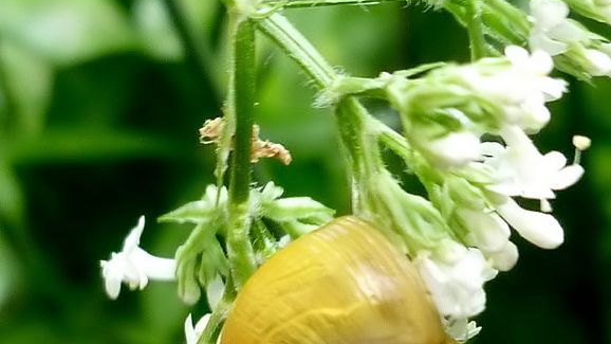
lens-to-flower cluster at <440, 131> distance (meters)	0.123
